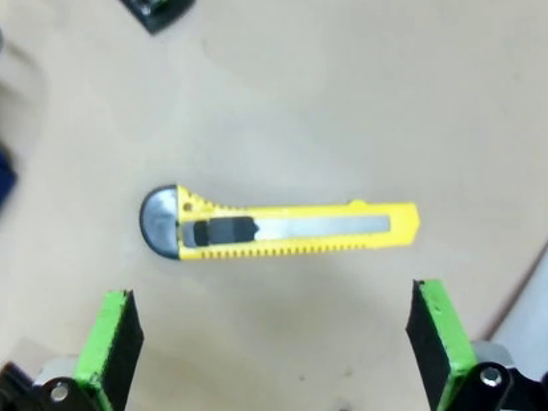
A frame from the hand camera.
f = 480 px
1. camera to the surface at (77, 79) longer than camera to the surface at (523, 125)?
No
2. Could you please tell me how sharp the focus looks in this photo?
Slightly soft and blurry.
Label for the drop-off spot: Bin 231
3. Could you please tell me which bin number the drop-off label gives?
The label gives bin number 231.
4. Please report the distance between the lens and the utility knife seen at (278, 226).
25.0 centimeters
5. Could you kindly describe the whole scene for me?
A yellow utility knife with a dark slider and a dark end cap lies on a plain, pale surface. Two gripper jaws with green and black pads reach in from the bottom corners. A few other objects are cut off at the edges of the view.
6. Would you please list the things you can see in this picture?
There is a yellow utility knife on a pale surface, two green and black gripper jaws, and partly visible dark, dark blue and pale objects at the edges.
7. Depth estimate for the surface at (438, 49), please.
27.8 centimeters
